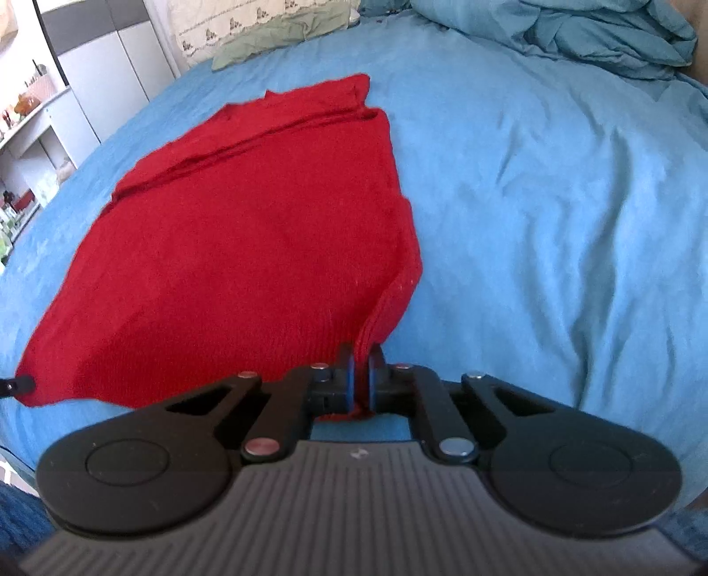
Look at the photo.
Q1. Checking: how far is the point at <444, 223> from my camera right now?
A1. The point at <444, 223> sits about 8.8 in away.

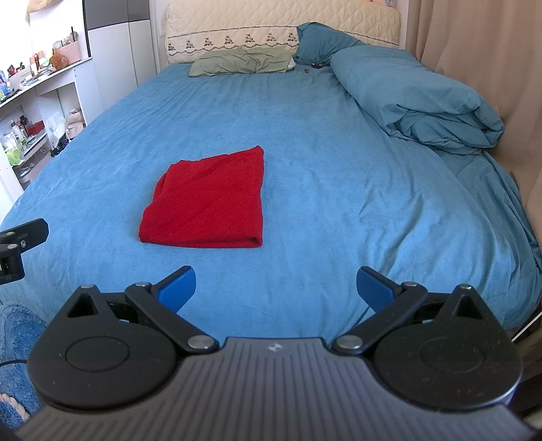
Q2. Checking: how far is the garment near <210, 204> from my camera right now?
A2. The garment near <210, 204> sits about 19.3 in away.

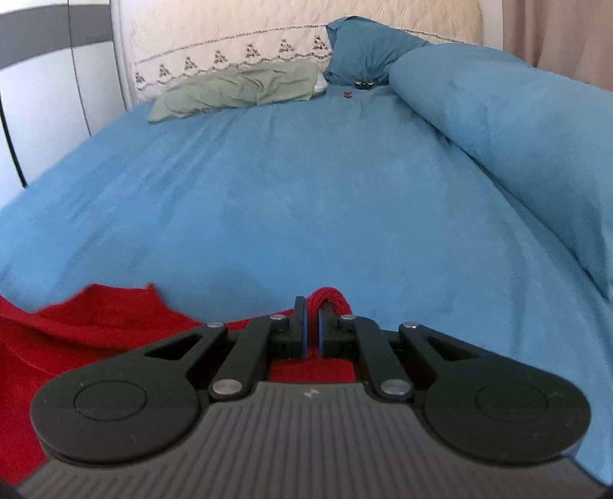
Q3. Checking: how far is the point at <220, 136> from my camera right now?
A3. The point at <220, 136> sits about 21.5 in away.

